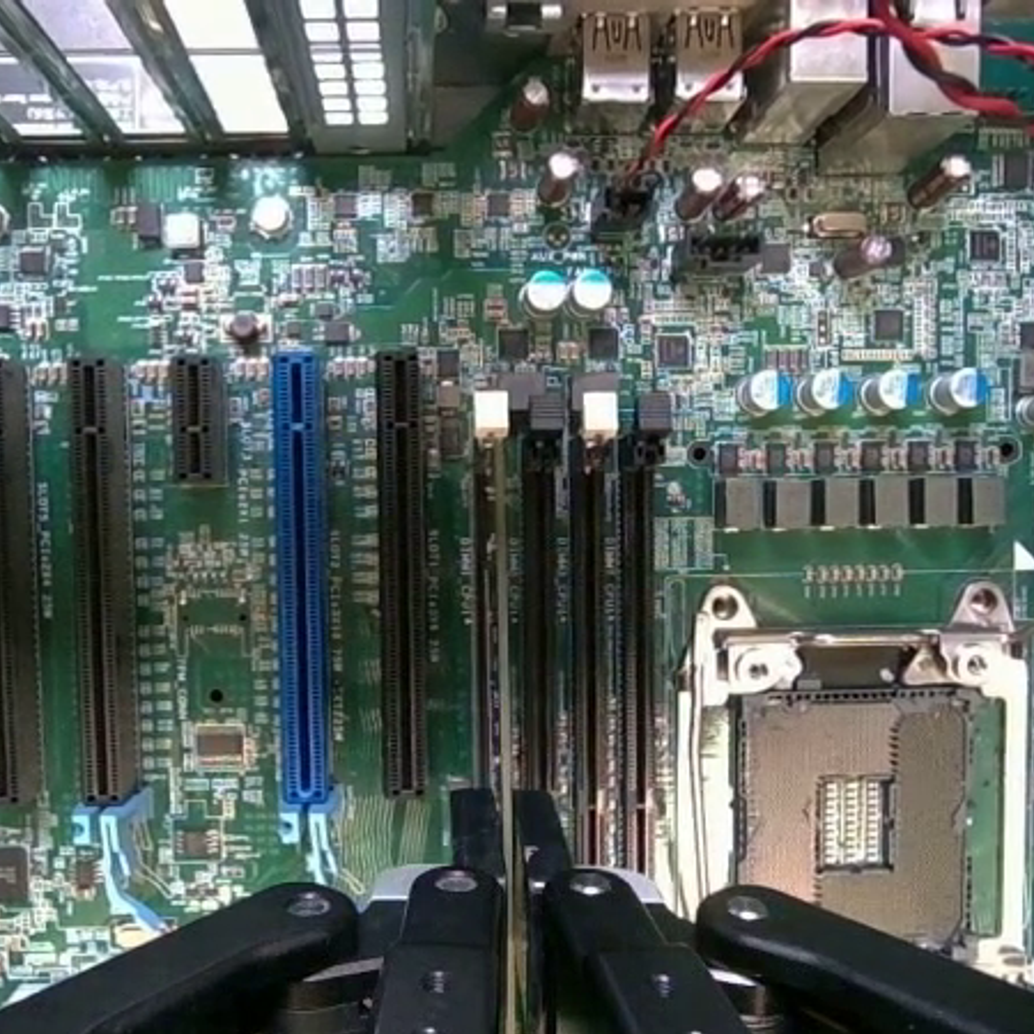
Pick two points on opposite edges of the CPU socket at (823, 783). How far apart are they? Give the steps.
Actual span ≈ 7.7 cm
Edges: (675, 785), (1027, 782)
Span in pixels = √((1027 − 675)² + (785 − 782)²) = 352 px
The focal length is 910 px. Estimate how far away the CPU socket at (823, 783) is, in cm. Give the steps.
Distance from the camera = focal length × actual span ÷ span in pixels = 910 × 7.7 ÷ 352 = 19.9 cm
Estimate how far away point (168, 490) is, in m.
0.189
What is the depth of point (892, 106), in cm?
16.0
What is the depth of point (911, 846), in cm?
19.3
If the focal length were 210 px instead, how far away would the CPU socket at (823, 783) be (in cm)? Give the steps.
Distance from the camera = focal length × actual span ÷ span in pixels = 210 × 7.7 ÷ 352 = 4.6 cm
